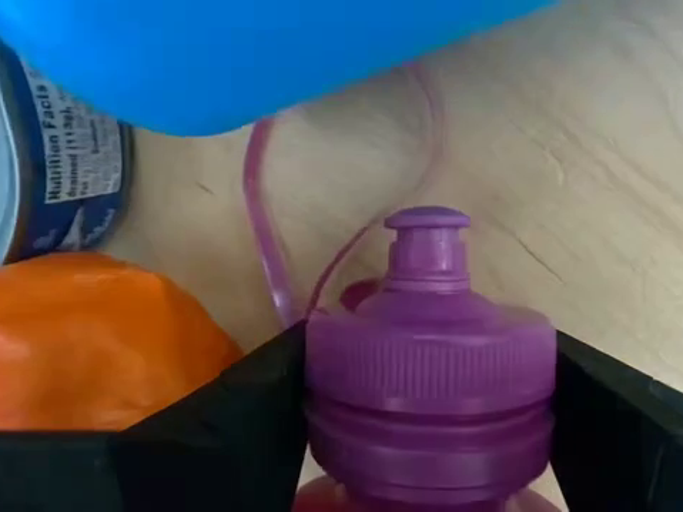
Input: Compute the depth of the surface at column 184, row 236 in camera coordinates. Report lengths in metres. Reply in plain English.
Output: In this image, the depth of the surface at column 184, row 236 is roughly 0.150 m.
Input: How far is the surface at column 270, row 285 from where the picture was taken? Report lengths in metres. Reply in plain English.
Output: The z-distance from the camera to the surface at column 270, row 285 is 0.145 m.
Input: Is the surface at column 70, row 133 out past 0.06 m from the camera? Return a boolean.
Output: True
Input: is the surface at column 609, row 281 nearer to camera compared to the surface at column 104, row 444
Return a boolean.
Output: False
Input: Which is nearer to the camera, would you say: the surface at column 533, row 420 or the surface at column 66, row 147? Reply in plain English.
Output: Between the surface at column 533, row 420 and the surface at column 66, row 147, the one closer to the camera is the surface at column 533, row 420.
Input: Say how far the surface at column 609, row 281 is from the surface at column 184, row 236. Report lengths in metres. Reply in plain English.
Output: A straight line from the surface at column 609, row 281 to the surface at column 184, row 236 would be 0.125 m long.
